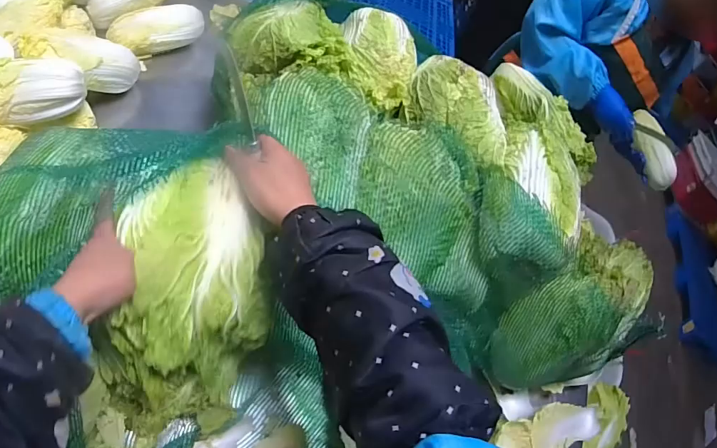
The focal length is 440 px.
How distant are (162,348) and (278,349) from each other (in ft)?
0.95

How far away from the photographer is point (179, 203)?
37.5 centimetres

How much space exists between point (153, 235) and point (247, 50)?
310 mm

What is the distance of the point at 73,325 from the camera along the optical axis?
0.830ft

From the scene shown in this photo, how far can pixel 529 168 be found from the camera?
0.57 m

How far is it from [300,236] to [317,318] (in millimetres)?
66

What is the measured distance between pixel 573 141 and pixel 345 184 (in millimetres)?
493

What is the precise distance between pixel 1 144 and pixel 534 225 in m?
0.73

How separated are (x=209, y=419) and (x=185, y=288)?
18.9cm

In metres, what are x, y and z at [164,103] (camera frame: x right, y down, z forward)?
(-0.343, -0.219, 0.713)

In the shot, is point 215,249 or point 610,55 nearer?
point 215,249

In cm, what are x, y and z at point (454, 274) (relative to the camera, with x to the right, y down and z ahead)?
(12.7, 6.5, 56.1)

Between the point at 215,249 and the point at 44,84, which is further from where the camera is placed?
the point at 44,84

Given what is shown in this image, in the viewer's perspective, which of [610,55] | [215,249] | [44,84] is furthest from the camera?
[610,55]

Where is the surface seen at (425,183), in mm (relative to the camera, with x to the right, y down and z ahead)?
(83, -48, 529)

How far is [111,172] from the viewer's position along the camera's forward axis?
373 mm

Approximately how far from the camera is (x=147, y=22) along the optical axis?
2.206 feet

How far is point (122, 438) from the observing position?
0.39 metres

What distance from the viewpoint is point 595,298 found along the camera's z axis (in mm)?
549

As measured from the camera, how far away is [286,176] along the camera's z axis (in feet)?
1.28

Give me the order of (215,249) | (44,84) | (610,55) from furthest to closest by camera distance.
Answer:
(610,55) > (44,84) > (215,249)

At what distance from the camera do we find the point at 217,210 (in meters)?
0.39
